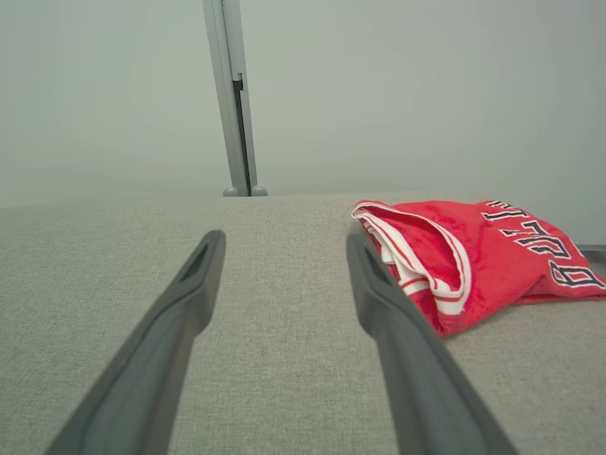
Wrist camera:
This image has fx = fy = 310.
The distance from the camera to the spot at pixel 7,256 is 13 inches.
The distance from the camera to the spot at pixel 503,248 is 12 inches.
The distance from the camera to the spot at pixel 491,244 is 12 inches.
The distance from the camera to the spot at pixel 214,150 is 27 inches.
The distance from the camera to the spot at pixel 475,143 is 27 inches.
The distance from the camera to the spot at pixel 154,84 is 24 inches.
